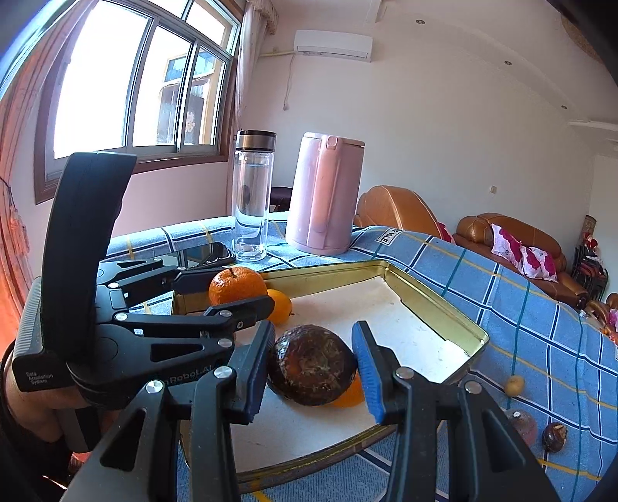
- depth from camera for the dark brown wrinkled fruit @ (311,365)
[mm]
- 93mm
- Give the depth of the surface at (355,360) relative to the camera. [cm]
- 10.3cm
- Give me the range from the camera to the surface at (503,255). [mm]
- 1733mm
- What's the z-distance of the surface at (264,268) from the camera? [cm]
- 37.0cm
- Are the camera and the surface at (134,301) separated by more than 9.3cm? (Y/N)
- Y
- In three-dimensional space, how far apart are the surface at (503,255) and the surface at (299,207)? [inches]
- 89.3in
